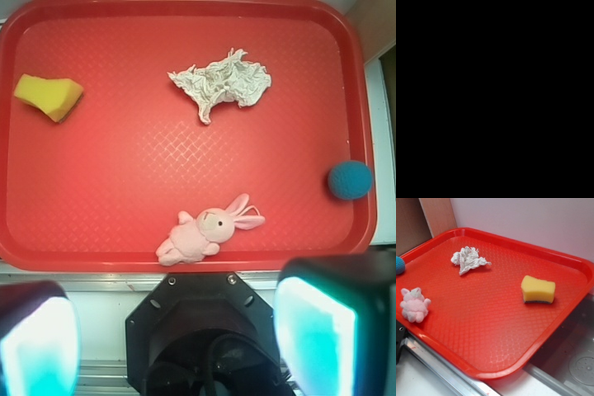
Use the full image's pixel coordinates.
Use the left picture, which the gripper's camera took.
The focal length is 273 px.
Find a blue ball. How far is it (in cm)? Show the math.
Pixel: (350, 180)
Edges: (327, 180), (373, 180)
Apparent size = 373 - 327 = 46 px
Real size: about 4.3 cm
Distance = focal length * real size / apparent size = 273 * 4.3 / 46 = 25.5 cm
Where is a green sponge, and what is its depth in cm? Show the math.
Pixel: (49, 94)
Edges: (23, 74), (73, 107)
Apparent size = sqrt((73 - 23)^2 + (107 - 74)^2) = 60 px
Real size: about 5.9 cm
Distance = focal length * real size / apparent size = 273 * 5.9 / 60 = 26.8 cm
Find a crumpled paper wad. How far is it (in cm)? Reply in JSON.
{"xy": [222, 82], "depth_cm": 27.4}
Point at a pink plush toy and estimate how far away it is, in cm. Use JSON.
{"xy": [205, 231], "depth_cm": 25.3}
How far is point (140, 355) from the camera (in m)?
0.252
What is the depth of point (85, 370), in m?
0.273
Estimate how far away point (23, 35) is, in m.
0.292
